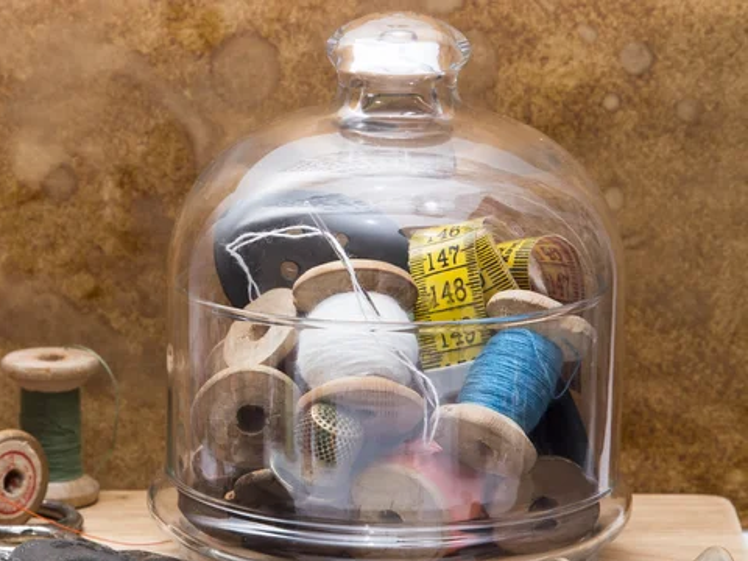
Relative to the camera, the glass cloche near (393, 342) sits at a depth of 0.54 m.
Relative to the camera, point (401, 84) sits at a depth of 0.59 m.
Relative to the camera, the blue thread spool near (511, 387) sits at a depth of 0.54 m.
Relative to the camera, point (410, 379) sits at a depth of 0.54 m.
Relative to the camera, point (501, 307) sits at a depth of 0.55 m.
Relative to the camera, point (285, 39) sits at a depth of 0.64 m.
